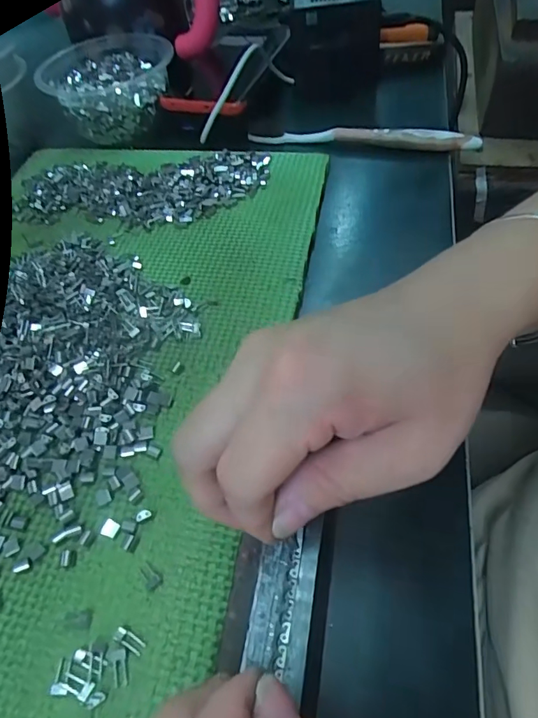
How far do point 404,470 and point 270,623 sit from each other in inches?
2.81

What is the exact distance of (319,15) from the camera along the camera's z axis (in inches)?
15.55

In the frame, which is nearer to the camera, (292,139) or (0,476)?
(0,476)

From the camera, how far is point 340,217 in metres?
0.334

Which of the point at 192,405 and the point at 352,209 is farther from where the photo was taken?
the point at 352,209

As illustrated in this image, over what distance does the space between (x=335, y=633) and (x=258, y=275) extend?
197mm

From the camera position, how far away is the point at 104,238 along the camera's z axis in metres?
0.329

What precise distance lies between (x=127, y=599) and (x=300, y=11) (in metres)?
0.456

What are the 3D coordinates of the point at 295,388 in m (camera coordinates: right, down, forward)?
(0.007, 0.008, 0.130)

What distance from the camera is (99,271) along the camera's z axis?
0.982 ft

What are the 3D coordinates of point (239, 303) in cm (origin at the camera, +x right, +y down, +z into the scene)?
(-1.7, -3.3, 27.9)

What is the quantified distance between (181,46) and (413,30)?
216mm

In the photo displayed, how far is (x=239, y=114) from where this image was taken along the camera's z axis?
386mm

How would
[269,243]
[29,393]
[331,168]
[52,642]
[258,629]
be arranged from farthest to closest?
[331,168], [269,243], [29,393], [52,642], [258,629]

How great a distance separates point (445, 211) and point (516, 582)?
247 mm

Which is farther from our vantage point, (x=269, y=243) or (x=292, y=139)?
(x=292, y=139)

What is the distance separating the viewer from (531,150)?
371 millimetres

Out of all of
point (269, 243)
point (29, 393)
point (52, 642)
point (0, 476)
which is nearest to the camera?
point (52, 642)

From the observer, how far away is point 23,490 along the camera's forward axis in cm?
21.9

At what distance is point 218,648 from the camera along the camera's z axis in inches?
6.90

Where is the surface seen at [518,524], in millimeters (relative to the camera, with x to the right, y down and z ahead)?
(124, 82, 232)

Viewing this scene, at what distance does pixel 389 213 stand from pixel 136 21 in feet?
1.021

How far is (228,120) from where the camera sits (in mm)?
388
